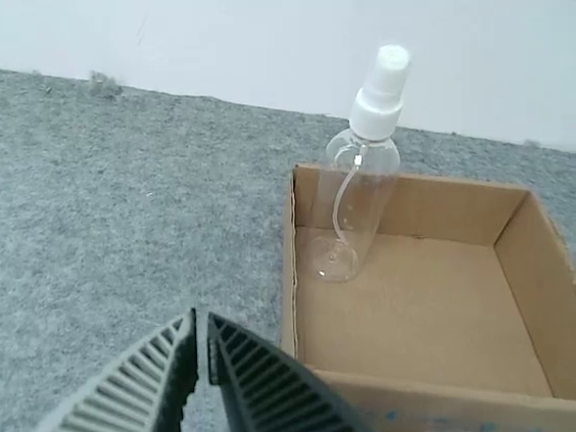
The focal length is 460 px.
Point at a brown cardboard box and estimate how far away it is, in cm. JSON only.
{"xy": [449, 334], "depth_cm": 28.6}
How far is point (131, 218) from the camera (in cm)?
33.8
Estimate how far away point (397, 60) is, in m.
0.204
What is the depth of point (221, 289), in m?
0.299
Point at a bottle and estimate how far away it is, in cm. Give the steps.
Pixel: (364, 152)
Opposite edges: (326, 153), (397, 172)
Size in pixels = √((397 - 326)² + (172 - 153)²) = 73 px
Physical size ≈ 4.0 cm
Depth = focal length × physical size / size in pixels = 460 × 4.0 / 73 = 25.2 cm
